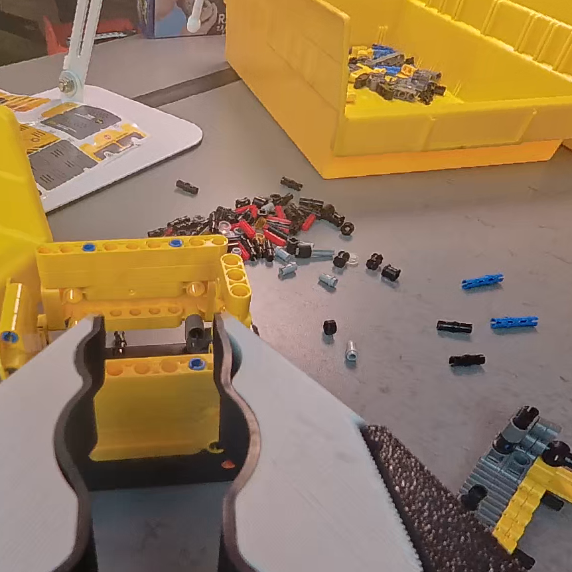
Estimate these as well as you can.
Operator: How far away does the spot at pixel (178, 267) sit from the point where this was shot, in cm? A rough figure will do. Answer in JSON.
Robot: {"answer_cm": 20}
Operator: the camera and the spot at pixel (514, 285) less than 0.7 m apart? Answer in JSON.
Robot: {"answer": true}
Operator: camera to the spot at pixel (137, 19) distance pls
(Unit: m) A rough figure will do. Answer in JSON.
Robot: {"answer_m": 0.68}
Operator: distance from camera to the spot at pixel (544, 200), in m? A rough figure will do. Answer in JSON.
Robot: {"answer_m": 0.44}
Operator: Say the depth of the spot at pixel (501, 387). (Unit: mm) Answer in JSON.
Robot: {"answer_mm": 275}
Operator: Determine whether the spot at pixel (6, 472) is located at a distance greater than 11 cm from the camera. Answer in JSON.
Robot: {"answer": false}
